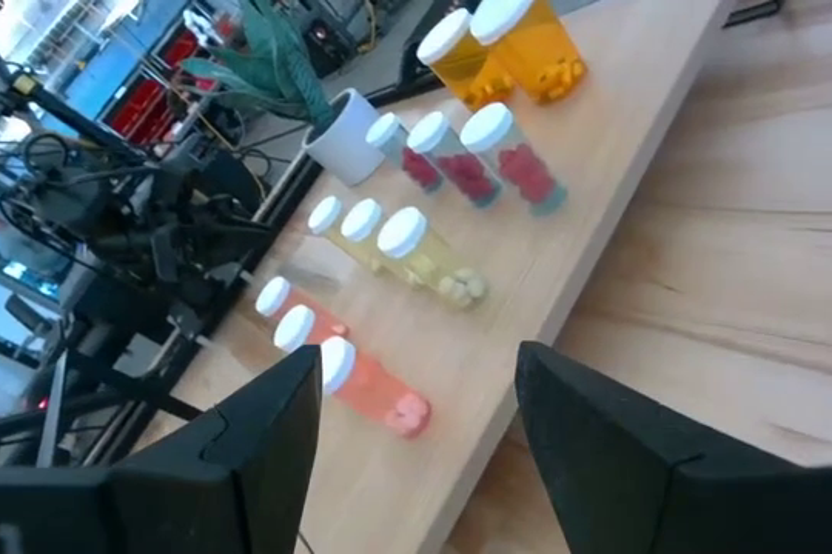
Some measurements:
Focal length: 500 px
How far left/right, up/down and in/out from the fingertips is the small bottle at pixel [362, 385]? Roughly is fine.
left by 15 mm, down by 71 mm, forward by 103 mm

How far left or right of the fingertips is the round white cap at pixel [295, 328]? Roughly is fine.
left by 53 mm

How far forward along the approach axis does the round white cap at pixel [295, 328] sit relative to the gripper's fingertips? Roughly is fine.
approx. 146 mm

